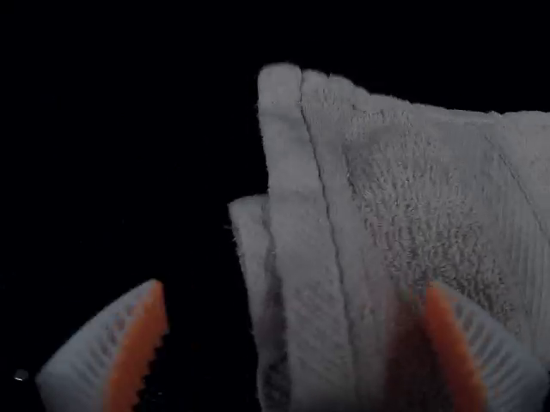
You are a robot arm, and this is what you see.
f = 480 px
* **lens-to-pixel (228,206) distance:** 6.4 inches.
